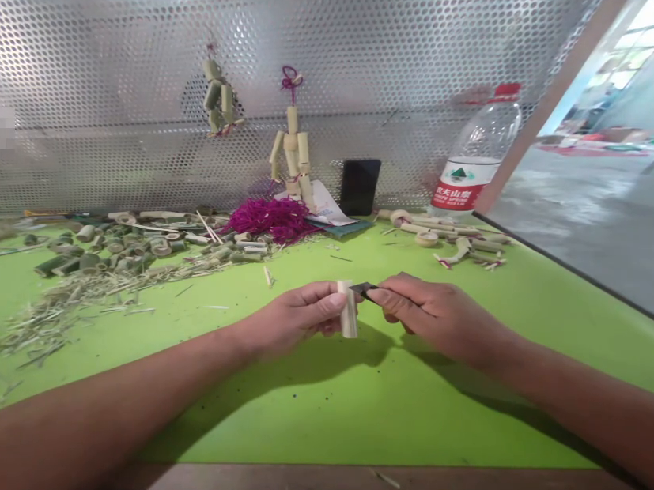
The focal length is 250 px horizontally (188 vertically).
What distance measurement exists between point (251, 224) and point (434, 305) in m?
0.376

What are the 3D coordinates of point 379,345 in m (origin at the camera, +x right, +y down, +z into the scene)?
(0.059, 0.156, 0.302)

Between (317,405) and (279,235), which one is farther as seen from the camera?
(279,235)

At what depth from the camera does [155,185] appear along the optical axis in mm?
705

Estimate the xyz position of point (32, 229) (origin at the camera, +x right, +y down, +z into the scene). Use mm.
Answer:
(-764, -55, 525)

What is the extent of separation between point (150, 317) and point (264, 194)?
1.836 feet

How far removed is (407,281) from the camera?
0.258 m

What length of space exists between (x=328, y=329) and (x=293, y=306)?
0.195 feet

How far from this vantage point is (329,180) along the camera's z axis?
631 mm

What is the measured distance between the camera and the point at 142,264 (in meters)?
0.399

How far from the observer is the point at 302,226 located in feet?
1.744

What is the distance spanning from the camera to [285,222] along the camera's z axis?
1.701 feet

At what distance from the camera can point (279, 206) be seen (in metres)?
0.510

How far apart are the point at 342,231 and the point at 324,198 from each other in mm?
156

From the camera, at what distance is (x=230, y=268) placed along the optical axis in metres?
0.422

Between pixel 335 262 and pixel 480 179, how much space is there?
36.4 cm

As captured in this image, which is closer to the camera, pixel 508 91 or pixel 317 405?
pixel 317 405

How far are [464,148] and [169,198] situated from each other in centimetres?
72.0

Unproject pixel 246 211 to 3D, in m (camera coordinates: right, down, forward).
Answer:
(-0.164, -0.090, 0.486)

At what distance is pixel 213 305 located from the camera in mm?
337
